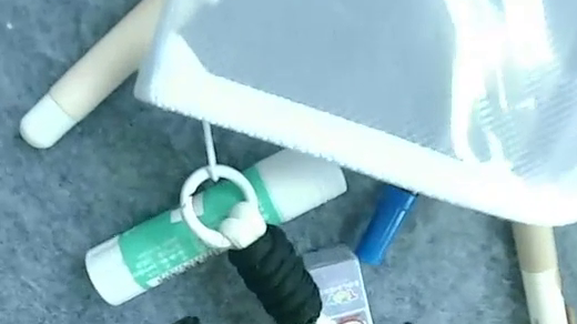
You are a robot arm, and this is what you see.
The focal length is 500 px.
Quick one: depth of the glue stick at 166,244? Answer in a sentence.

In this image, the depth of the glue stick at 166,244 is roughly 14.9 centimeters.

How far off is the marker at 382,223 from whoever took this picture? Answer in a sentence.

The marker at 382,223 has a depth from the camera of 15.8 centimeters.

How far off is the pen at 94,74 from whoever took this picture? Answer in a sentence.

The estimated depth of the pen at 94,74 from the camera is 14.3 centimeters.

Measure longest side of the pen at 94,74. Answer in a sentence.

Lengthwise, the pen at 94,74 comes in at around 5.3 centimeters.

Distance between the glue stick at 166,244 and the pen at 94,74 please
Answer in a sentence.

The real-world distance between the glue stick at 166,244 and the pen at 94,74 is approximately 5.3 centimeters.

